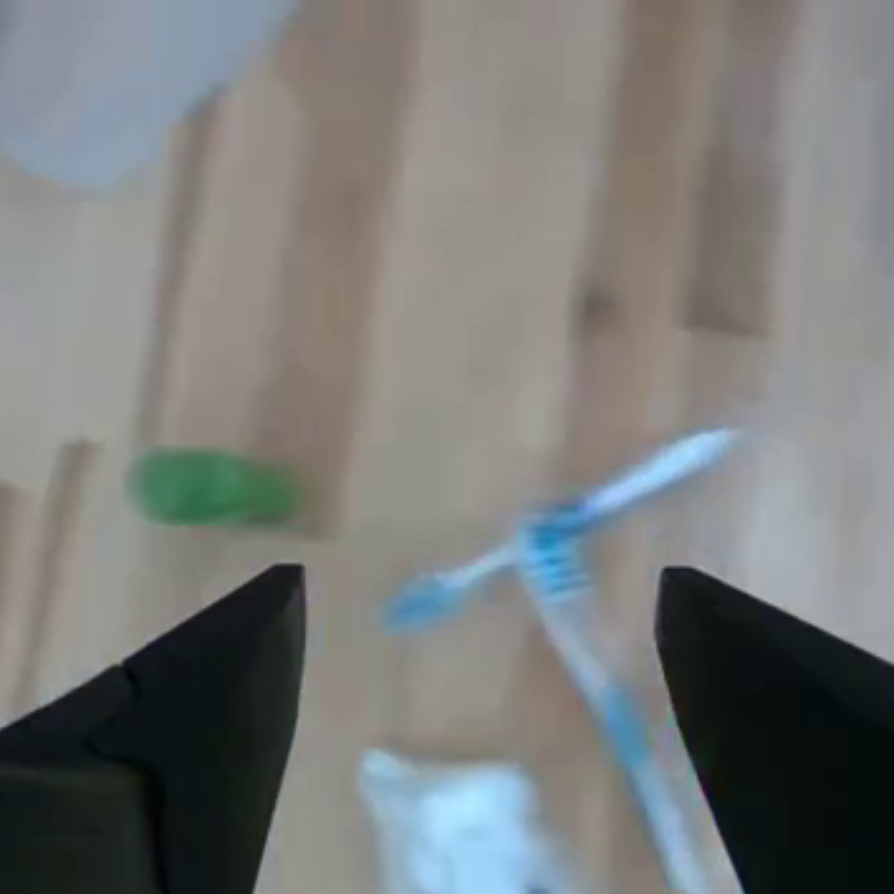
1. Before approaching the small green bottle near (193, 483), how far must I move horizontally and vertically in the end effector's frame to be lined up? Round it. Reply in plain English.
The gripper should go 0.08 m left and 0.05 m down.
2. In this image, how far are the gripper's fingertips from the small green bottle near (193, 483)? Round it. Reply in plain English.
That's about 0.18 m.
